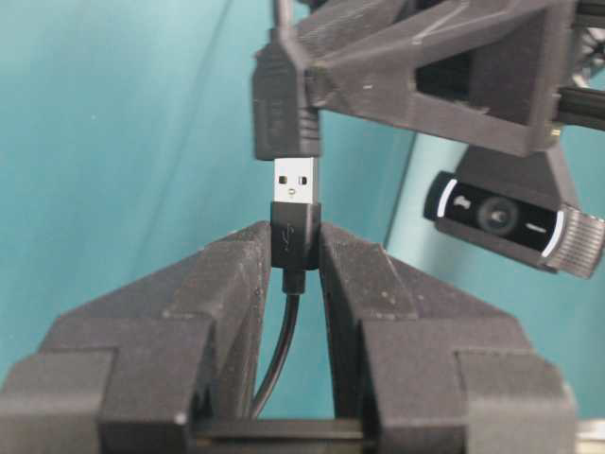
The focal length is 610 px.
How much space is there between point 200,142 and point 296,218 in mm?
225

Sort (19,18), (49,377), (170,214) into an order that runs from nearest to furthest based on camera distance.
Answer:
1. (49,377)
2. (19,18)
3. (170,214)

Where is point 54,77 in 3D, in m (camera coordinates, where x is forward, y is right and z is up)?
(0.280, -0.111, 0.072)

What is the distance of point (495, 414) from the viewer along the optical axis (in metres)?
0.063

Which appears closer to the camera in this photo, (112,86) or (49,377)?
(49,377)

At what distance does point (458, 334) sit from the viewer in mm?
75

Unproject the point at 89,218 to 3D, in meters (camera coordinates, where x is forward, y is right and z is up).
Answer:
(0.312, -0.106, 0.009)

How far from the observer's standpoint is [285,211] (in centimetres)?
15.7

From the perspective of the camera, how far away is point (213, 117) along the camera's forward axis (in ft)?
1.225

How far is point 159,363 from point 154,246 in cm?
29.3

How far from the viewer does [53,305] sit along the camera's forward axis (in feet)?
1.001

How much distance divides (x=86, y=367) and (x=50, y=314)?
0.258 m

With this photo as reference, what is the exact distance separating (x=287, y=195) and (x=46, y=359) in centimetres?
9.5

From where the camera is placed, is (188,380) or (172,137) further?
(172,137)

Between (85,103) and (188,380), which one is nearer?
(188,380)

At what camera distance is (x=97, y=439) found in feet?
0.203

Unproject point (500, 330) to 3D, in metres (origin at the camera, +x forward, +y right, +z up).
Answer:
(0.076, 0.025, -0.012)

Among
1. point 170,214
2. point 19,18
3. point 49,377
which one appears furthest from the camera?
point 170,214

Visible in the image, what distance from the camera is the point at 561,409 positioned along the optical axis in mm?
63

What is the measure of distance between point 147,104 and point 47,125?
6.1 centimetres

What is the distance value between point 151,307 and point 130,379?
1.8 cm

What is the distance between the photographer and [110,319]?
78mm

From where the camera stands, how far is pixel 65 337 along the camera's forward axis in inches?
2.93
